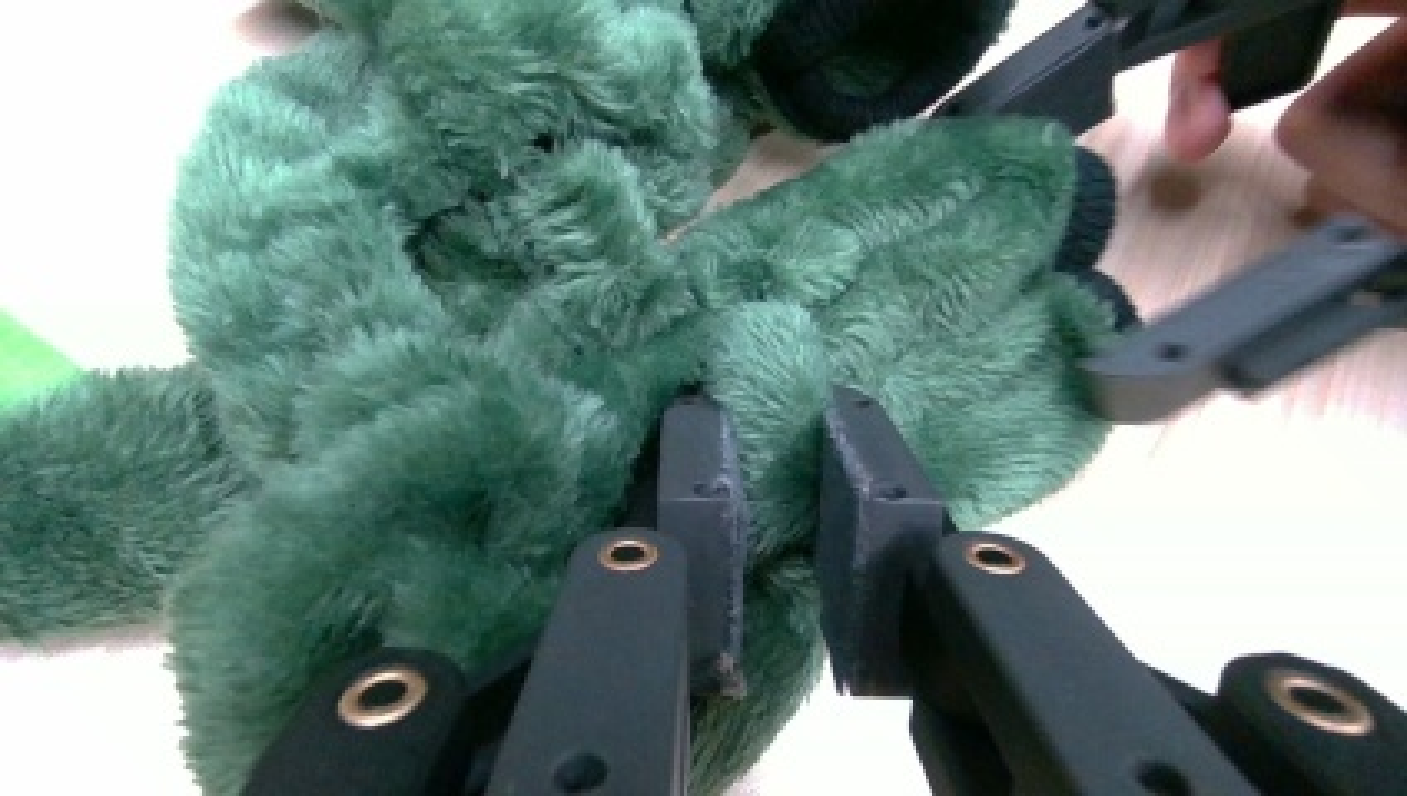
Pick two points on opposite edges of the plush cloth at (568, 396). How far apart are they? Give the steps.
True size ~ 15.7 cm
Opposite edges: (51, 396), (1083, 396)
Size in pixels = 1083 - 51 = 1032 px
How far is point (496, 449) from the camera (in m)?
0.078
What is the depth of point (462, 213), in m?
0.091
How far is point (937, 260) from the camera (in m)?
0.116
